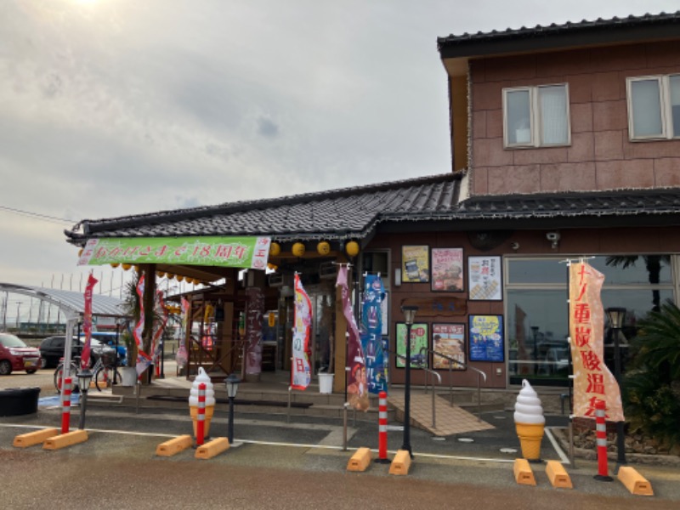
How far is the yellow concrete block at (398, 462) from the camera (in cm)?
659.4
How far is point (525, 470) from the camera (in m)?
6.242
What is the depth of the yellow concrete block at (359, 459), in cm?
665.2
